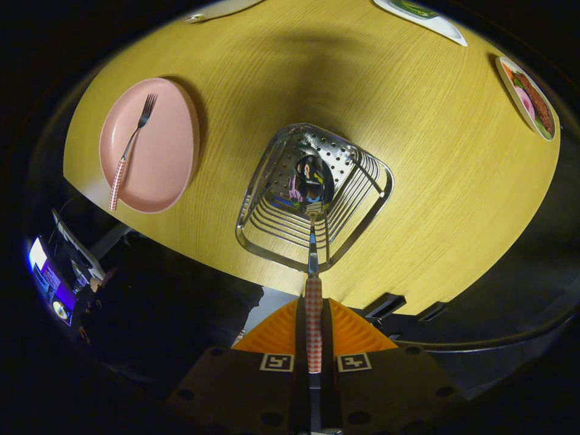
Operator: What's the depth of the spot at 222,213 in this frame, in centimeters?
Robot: 25.6 centimeters
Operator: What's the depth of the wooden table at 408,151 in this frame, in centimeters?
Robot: 17.3 centimeters
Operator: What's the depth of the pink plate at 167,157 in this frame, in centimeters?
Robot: 20.9 centimeters
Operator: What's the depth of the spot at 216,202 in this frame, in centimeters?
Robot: 24.6 centimeters
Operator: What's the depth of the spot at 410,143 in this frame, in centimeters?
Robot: 16.7 centimeters
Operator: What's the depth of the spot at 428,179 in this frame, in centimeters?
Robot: 18.5 centimeters
